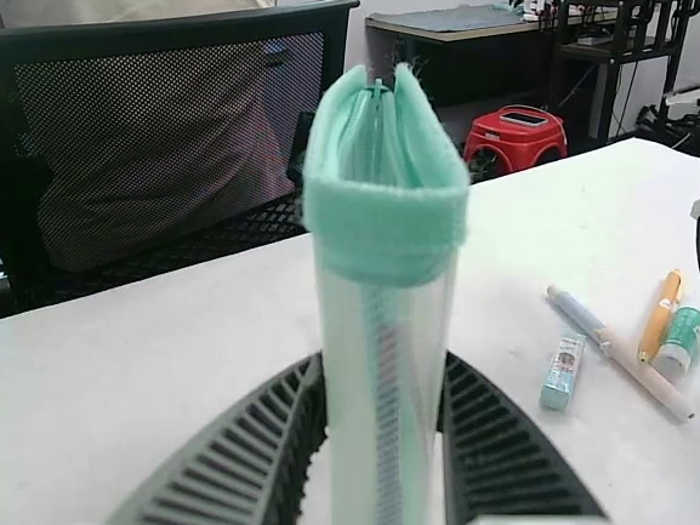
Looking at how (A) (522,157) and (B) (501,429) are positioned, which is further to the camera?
(A) (522,157)

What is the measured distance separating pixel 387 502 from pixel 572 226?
1.524 feet

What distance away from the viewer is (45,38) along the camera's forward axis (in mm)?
580

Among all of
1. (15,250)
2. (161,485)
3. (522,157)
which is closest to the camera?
(161,485)

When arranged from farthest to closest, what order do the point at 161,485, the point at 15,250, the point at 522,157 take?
1. the point at 522,157
2. the point at 15,250
3. the point at 161,485

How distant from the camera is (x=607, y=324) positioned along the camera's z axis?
15.61 inches

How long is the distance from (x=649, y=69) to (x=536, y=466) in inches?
119.46

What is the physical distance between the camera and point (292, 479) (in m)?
0.108

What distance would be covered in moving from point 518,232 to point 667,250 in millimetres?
129

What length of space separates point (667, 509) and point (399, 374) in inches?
9.02

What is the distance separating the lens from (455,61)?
265.6cm

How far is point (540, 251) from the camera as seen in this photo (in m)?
0.497

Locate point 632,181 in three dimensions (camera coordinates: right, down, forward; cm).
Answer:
(32.2, -9.3, 61.7)

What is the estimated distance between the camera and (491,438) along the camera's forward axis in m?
0.110

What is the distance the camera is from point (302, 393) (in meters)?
0.125

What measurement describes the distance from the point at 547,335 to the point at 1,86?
1.984ft

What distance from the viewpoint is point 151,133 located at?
0.694 metres

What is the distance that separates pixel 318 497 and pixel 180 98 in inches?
21.79

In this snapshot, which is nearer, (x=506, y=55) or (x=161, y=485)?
(x=161, y=485)

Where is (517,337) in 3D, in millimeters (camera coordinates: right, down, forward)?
(121, 54, 393)

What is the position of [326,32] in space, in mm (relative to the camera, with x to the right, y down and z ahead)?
(-31, -311, 741)

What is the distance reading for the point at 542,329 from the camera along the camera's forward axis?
1.308 feet

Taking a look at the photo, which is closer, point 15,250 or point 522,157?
point 15,250
